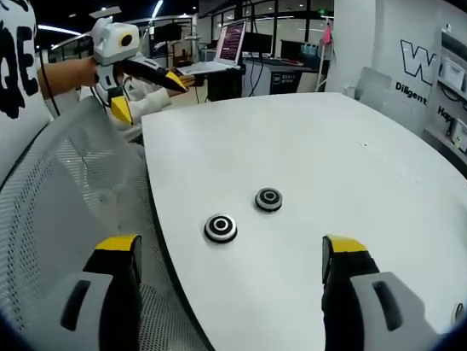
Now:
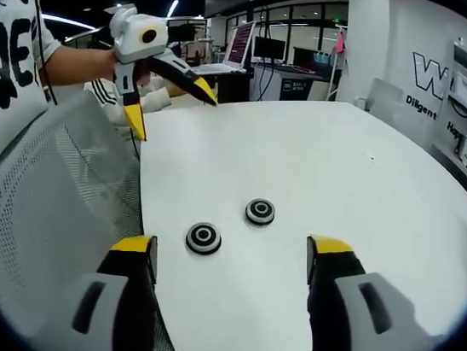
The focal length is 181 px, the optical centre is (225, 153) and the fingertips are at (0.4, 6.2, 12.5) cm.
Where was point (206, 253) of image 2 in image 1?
[224, 241]
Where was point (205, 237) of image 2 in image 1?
[223, 227]
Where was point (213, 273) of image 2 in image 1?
[232, 262]
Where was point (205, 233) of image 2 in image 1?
[222, 223]
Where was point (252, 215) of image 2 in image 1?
[262, 203]
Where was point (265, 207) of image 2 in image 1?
[273, 194]
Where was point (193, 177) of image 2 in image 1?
[201, 172]
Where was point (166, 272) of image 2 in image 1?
[189, 263]
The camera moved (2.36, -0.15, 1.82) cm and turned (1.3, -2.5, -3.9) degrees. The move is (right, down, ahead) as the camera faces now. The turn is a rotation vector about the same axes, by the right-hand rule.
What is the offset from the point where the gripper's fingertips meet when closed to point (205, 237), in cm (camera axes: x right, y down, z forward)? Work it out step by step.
Same point in image 1: (223, 227)
Lens distortion: small
Without the rotation = (223, 227) rotated by (-1.3, 2.5, 3.9) degrees = (226, 232)
Shift in x = 226 - 205 = 21 px
Pixels from centre = 226 - 225 = 1 px
Depth = (focal length * move right - pixels from centre * move ahead) / shift = (181 * 2.36 - 1 * 1.82) / 21 = (427.16 - 1.82) / 21 = 425.34 / 21 = 20.3 cm
Right of the camera ~ -2.5 cm
Down from the camera ~ 10.4 cm
From the fingertips = (right, down, depth) - fingertips = (-2.5, 10.4, 20.3) - (0.4, 6.2, 12.5) = (-2.9, 4.2, 7.8) cm
Would the fingertips close on that exact spot? no
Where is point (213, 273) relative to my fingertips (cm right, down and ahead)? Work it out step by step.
Same point in image 1: (232, 262)
Lens distortion: too large to triangulate
Depth by eye ~ 18.0 cm
Right of the camera ~ -1.5 cm
Down from the camera ~ 14.3 cm
From the fingertips = (right, down, depth) - fingertips = (-1.5, 14.3, 18.0) - (0.4, 6.2, 12.5) = (-1.9, 8.1, 5.5) cm
Would the fingertips close on that exact spot? no
